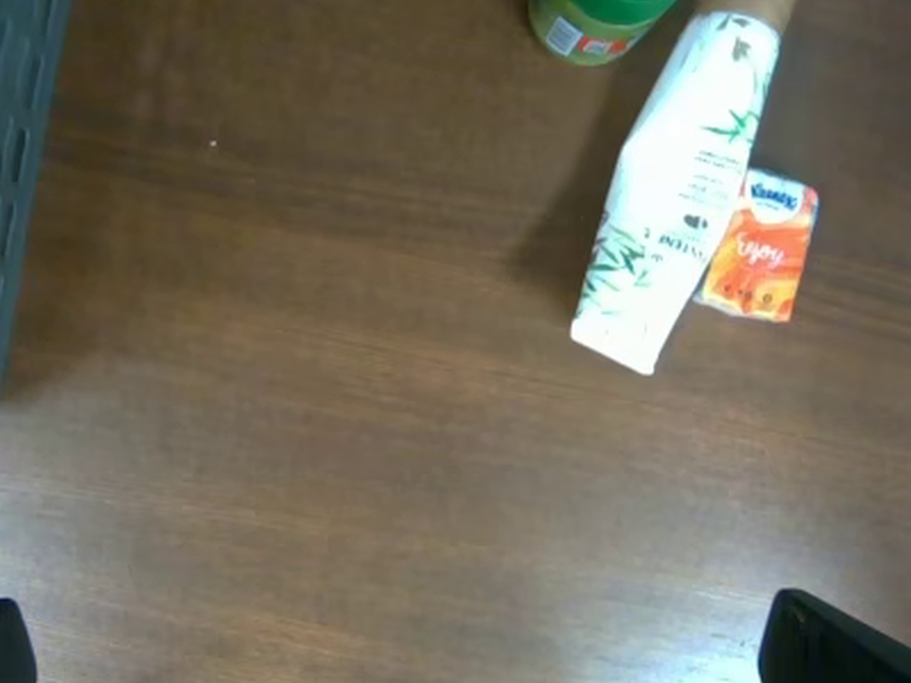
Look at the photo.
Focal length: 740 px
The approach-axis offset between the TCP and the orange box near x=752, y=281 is 31.2 cm.
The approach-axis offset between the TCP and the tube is 33.0 cm.
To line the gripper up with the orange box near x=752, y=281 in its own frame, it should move 18.9 cm right and 5.8 cm down.
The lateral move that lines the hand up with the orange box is 18.9 cm right.
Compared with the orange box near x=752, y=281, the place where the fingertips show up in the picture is lower.
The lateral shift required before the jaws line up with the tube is 15.0 cm right.
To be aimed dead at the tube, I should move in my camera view up.
